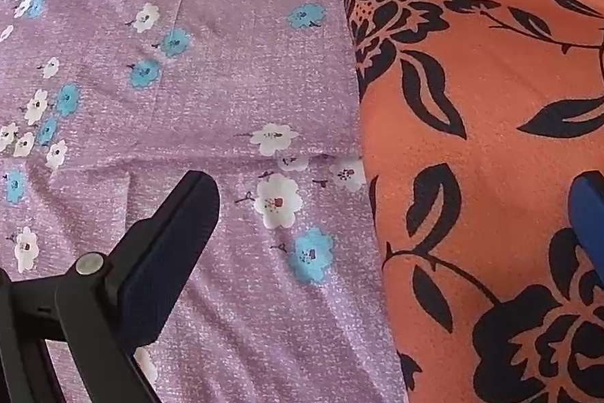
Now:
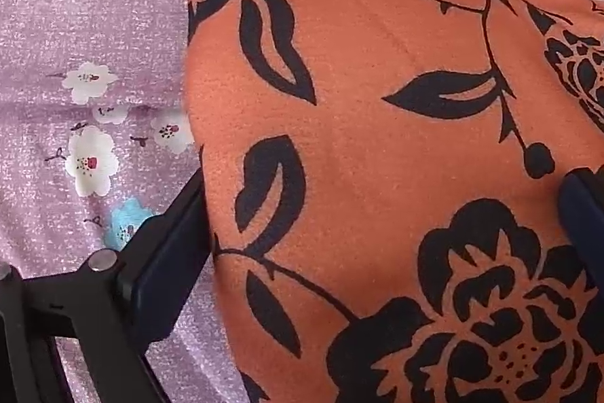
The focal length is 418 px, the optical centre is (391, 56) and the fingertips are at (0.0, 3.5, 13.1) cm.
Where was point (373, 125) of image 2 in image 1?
[512, 151]
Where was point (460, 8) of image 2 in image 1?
[579, 47]
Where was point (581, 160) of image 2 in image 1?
out of view
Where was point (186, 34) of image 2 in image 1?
[357, 95]
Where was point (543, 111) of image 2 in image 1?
out of view
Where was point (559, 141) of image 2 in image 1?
out of view
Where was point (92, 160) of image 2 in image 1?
[278, 200]
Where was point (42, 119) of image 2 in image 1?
[231, 170]
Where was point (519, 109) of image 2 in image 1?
out of view
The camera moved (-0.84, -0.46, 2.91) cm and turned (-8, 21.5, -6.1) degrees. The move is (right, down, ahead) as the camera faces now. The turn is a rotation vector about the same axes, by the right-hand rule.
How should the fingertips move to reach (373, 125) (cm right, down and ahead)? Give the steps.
In image 1: (512, 151)
Lens distortion: too large to triangulate
Depth by eye ~ 9.7 cm
Right of the camera = (x - centre x) * depth / focal length = (373 - 391) * 9.7 / 418 = -0.4 cm
Down from the camera = (y - centre y) * depth / focal length = (125 - 56) * 9.7 / 418 = 1.6 cm
From the fingertips = (right, down, depth) - fingertips = (-0.4, 1.6, 9.7) - (0.0, 3.5, 13.1) = (-0.4, -1.9, -3.4) cm
Is that point where the fingertips would close? no
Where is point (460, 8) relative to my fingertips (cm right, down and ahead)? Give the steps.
In image 1: (579, 47)
Lens distortion: too large to triangulate
Depth by eye ~ 13.3 cm
Right of the camera = (x - centre x) * depth / focal length = (460 - 391) * 13.3 / 418 = 2.2 cm
Down from the camera = (y - centre y) * depth / focal length = (8 - 56) * 13.3 / 418 = -1.5 cm
From the fingertips = (right, down, depth) - fingertips = (2.2, -1.5, 13.3) - (0.0, 3.5, 13.1) = (2.2, -5.0, 0.2) cm
Is that point where the fingertips would close? no
